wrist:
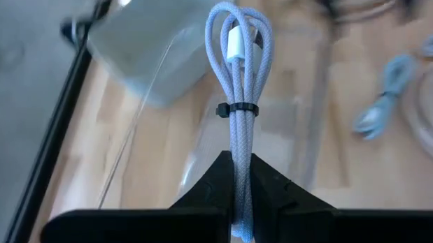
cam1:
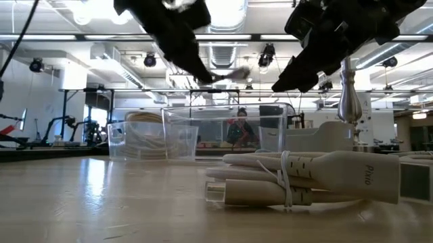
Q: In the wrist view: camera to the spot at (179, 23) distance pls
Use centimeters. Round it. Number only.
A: 40
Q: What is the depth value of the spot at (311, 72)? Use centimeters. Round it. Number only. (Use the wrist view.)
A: 29
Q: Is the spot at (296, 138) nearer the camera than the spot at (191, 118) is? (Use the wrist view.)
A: Yes
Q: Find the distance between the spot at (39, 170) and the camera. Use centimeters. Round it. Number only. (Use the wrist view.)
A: 33
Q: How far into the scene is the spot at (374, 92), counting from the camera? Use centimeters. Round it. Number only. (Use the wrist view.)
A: 26
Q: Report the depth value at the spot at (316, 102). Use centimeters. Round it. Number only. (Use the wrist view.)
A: 27
